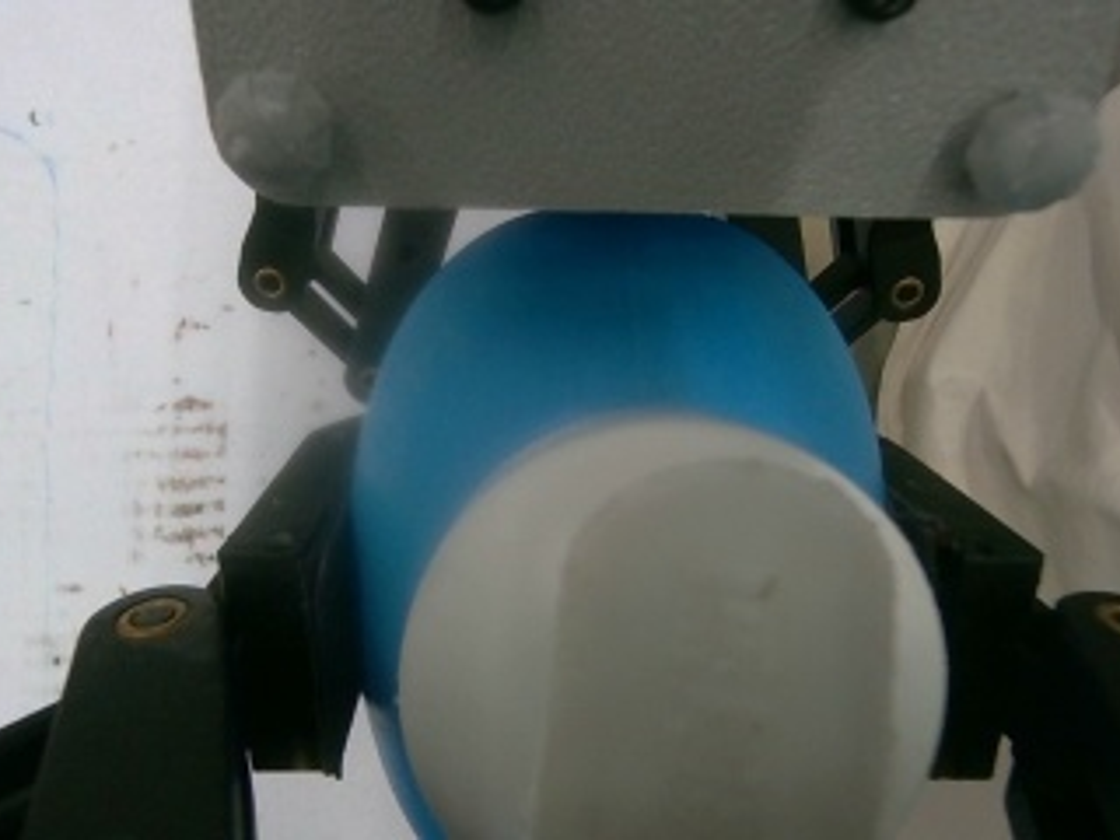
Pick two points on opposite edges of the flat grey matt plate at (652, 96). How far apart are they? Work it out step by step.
Actual size ≈ 7.2 cm
Opposite edges: (208, 108), (1097, 108)
Size in the image = 1097 - 208 = 889 px
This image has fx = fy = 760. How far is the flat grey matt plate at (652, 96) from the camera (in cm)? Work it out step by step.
Distance from the camera = focal length · actual size / size in the image = 760 · 7.2 / 889 = 6.2 cm
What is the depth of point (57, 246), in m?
0.33
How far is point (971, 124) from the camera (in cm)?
6.3
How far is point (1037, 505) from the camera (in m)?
0.36
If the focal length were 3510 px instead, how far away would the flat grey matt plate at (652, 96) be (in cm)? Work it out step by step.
Distance from the camera = focal length · actual size / size in the image = 3510 · 7.2 / 889 = 28.4 cm
